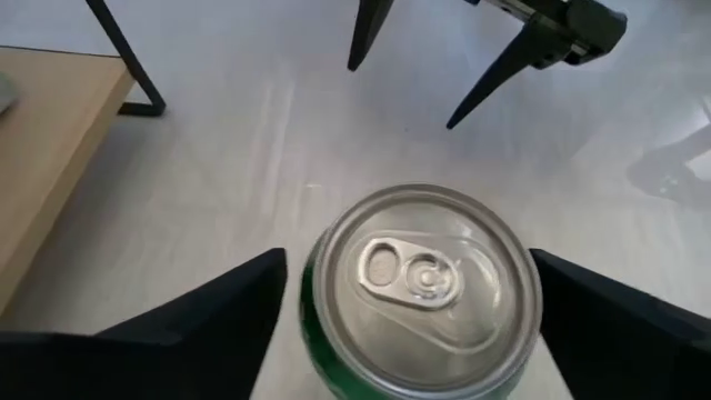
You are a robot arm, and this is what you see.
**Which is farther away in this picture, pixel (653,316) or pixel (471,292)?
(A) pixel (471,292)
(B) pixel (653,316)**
(A) pixel (471,292)

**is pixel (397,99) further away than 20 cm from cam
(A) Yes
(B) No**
(A) Yes

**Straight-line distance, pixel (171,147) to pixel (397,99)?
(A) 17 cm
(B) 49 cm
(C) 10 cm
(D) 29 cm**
(A) 17 cm

